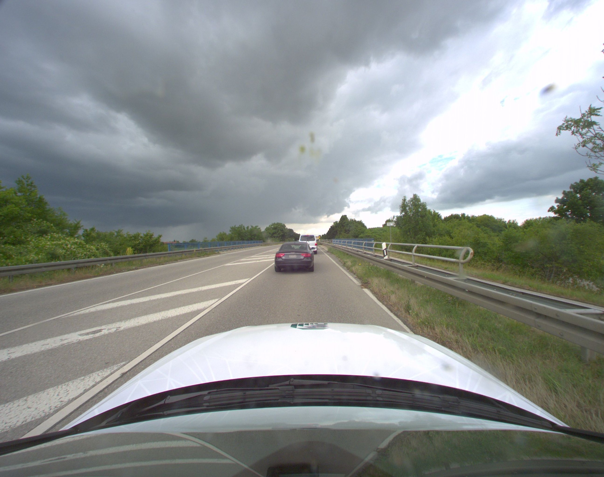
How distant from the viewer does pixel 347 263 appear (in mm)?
11628

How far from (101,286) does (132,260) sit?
5653 mm

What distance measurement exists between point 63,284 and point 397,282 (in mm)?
11617

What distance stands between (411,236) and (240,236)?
40.3 metres

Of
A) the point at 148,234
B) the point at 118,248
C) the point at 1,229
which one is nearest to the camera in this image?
the point at 1,229

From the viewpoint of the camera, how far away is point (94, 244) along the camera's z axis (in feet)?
45.0

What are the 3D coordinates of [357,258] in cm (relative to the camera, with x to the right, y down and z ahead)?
(293, 121, 1295)

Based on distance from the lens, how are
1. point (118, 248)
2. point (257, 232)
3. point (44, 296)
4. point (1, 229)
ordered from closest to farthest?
point (44, 296)
point (1, 229)
point (118, 248)
point (257, 232)

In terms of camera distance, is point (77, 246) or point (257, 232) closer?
point (77, 246)

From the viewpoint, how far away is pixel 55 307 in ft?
17.5

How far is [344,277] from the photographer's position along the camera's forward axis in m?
8.86

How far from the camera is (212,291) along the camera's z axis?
6.76m

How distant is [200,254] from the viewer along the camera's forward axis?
2026cm

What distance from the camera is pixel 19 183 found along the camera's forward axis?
12.8 meters

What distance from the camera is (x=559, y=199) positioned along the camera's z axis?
2901cm

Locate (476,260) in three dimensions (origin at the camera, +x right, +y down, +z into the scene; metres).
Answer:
(8.68, 1.20, 11.52)

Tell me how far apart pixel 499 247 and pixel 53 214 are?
23.7 m

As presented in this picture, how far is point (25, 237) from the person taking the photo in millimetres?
11260

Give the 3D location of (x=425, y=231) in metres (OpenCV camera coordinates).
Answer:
(9.64, -0.42, 18.26)

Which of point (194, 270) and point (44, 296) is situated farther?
point (194, 270)

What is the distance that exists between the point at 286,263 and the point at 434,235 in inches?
486

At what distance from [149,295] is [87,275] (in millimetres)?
5777

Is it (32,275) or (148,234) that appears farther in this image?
(148,234)
